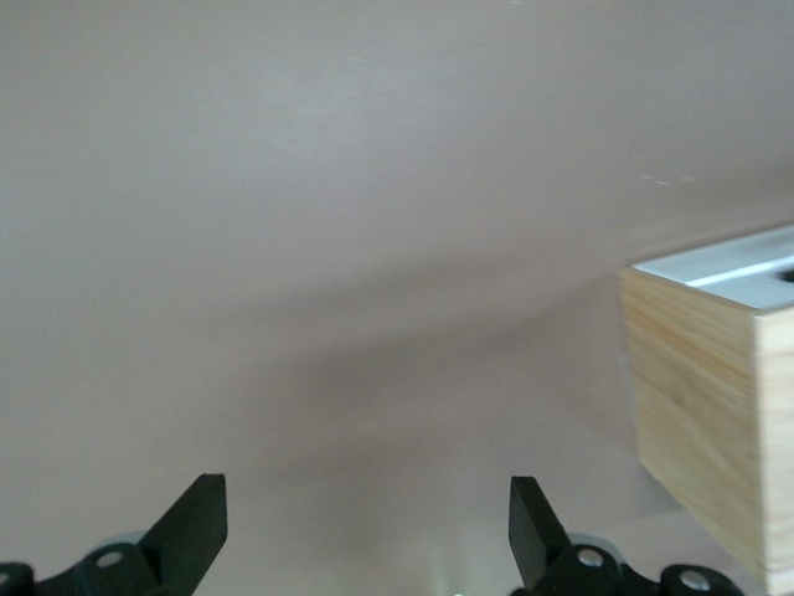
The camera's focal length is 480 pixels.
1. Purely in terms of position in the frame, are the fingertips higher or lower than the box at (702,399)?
The fingertips are lower in the frame.
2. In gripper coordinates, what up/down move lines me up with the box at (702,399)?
It's 1.9in down.
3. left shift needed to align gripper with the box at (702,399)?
Nope.
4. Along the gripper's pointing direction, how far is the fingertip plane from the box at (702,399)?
The box at (702,399): 10.6in.
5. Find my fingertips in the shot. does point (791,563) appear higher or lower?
In the shot, point (791,563) appears lower than the fingertips.
